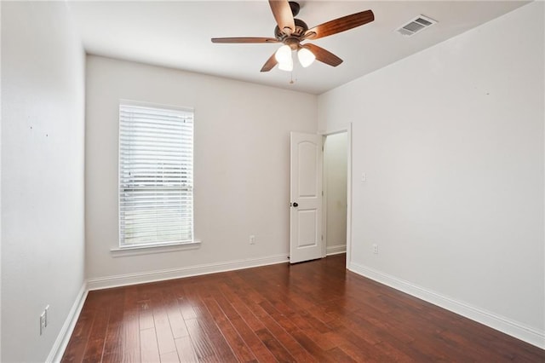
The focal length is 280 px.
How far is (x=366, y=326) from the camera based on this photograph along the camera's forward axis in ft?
8.40

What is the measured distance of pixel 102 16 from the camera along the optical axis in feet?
8.46

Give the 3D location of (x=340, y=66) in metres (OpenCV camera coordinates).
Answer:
(0.89, -1.51, 3.68)

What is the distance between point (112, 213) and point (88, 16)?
213 centimetres

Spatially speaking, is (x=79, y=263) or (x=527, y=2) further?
(x=79, y=263)

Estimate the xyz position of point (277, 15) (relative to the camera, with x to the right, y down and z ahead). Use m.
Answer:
(0.03, -1.19, 2.01)

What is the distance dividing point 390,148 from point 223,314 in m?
2.81

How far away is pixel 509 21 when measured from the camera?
2490mm

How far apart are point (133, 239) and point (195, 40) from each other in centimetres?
252

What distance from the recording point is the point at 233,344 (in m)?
2.27

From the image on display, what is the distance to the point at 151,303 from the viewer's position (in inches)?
119

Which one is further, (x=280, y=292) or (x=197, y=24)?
(x=280, y=292)

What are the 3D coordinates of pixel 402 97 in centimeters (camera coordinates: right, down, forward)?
(162, -105, 348)

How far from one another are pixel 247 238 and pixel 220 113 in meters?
1.92

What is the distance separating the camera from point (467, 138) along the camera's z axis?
281 centimetres

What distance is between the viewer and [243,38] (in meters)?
2.29

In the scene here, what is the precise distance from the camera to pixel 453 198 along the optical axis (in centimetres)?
292

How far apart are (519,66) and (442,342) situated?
2.46 metres

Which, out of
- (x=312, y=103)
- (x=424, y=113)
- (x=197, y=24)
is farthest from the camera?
(x=312, y=103)

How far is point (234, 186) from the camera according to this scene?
4.20m

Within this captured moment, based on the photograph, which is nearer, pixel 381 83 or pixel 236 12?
pixel 236 12

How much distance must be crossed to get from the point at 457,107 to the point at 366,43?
1.17 meters

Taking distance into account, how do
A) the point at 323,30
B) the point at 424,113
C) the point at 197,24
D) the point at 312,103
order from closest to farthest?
the point at 323,30, the point at 197,24, the point at 424,113, the point at 312,103
